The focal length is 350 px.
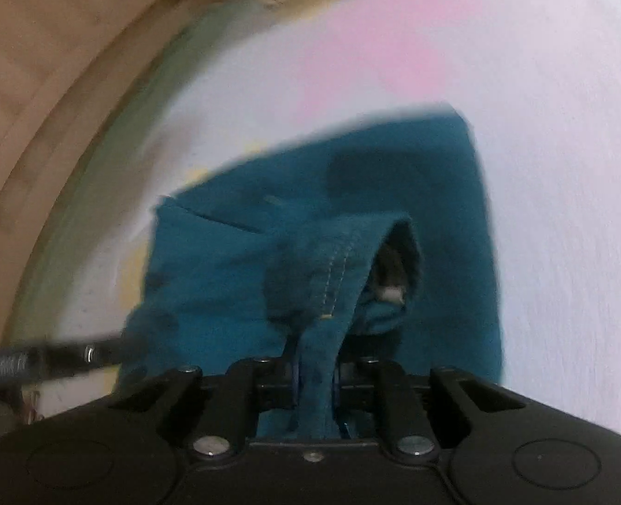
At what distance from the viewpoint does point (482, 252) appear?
6.43 inches

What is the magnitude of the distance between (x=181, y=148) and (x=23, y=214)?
52.3 centimetres

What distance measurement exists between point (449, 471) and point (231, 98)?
501 mm

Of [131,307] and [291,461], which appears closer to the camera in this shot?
[291,461]

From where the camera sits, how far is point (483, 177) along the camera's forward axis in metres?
0.19

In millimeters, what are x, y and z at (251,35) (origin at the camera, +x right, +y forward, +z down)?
(-118, 586, -432)

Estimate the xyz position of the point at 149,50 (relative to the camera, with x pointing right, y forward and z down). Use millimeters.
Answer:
(-476, 815, -601)

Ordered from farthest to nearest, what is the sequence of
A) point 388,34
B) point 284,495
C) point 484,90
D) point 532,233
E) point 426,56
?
point 388,34 → point 426,56 → point 484,90 → point 532,233 → point 284,495

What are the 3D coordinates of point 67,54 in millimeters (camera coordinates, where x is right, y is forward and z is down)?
(-656, 647, -544)

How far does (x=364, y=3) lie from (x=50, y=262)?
0.80 m

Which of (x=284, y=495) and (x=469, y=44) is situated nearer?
(x=284, y=495)

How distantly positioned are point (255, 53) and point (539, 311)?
1.818 ft

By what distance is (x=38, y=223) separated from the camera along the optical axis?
0.65m

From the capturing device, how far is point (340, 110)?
0.969ft

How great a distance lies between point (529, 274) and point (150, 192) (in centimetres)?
46.8

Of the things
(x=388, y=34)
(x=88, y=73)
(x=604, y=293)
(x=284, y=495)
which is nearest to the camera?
(x=284, y=495)

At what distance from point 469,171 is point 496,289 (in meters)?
0.07

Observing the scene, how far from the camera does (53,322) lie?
0.49 m

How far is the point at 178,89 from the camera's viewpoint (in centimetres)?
66.9

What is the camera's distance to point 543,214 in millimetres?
157

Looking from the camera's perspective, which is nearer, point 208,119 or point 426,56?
point 426,56

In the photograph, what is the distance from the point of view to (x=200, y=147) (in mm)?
424

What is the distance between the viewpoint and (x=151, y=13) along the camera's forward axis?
31.71 inches
